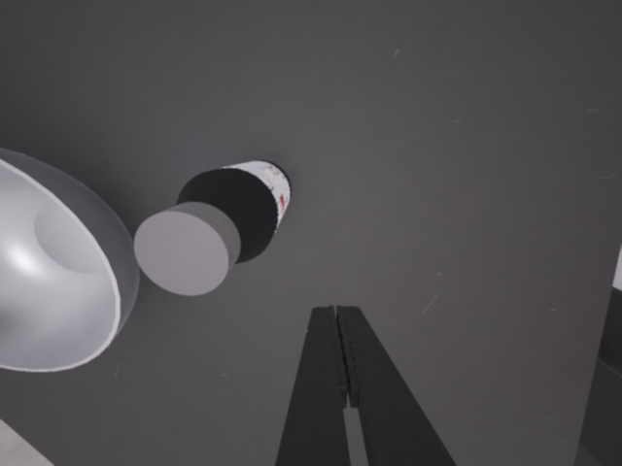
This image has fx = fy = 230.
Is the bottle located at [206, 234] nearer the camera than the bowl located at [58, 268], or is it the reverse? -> the bottle
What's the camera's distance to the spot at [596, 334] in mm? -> 246 millimetres
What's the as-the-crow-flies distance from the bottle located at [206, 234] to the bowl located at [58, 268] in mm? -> 259 millimetres
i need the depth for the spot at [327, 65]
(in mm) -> 162 millimetres
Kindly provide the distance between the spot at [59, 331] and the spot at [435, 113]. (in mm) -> 370 millimetres
